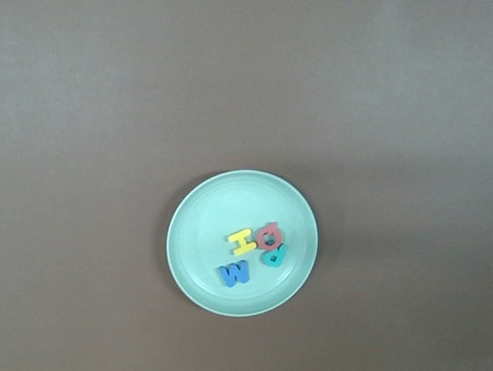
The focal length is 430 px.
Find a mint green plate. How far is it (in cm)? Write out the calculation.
Position in the image: (239, 200)
Edge pixels: (167, 243), (317, 243)
Span in the image = 317 − 167 = 150 px
Real span ≈ 19.9 cm
Depth = focal length × real span / span in the image = 430 × 19.9 / 150 = 57.0 cm
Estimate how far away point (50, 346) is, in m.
0.610
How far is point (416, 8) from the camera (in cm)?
51.4
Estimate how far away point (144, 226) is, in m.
0.570
